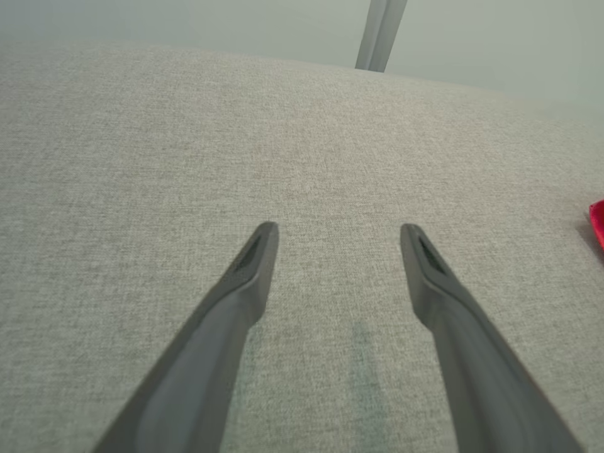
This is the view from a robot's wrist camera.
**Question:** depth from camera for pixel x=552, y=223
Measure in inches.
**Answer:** 7.8 in

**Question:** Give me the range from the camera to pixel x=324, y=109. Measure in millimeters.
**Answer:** 256 mm

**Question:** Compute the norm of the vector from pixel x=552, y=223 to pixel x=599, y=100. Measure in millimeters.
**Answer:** 907 mm

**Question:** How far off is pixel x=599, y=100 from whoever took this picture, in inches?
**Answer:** 29.2 in

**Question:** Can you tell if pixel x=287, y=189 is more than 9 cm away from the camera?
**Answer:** yes

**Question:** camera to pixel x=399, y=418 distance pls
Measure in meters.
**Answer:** 0.119 m

